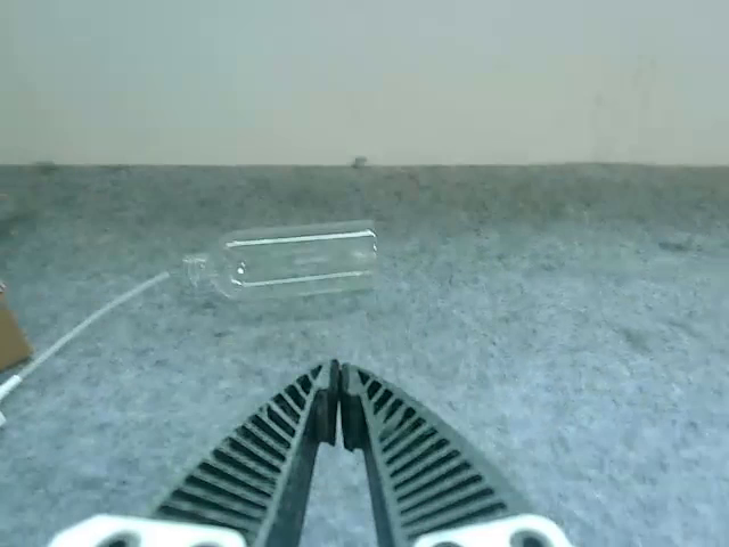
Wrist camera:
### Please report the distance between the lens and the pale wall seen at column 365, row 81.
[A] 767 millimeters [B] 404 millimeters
B

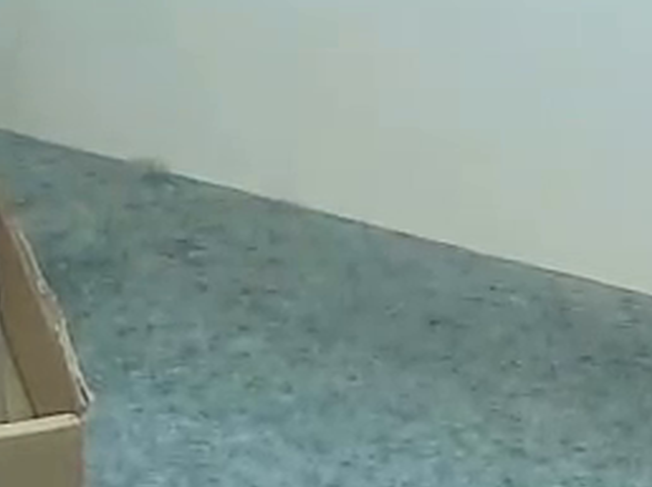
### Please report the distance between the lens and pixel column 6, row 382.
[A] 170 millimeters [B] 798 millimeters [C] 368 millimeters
C

